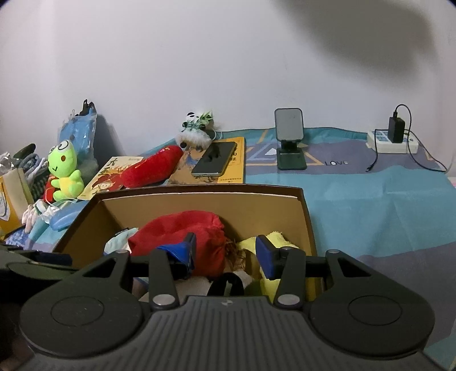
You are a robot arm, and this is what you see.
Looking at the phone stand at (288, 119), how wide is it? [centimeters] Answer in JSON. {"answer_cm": 6.3}
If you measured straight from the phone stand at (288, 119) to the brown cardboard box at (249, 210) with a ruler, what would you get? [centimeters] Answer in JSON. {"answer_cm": 30.2}
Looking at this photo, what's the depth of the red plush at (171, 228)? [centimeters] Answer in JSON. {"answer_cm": 24.5}
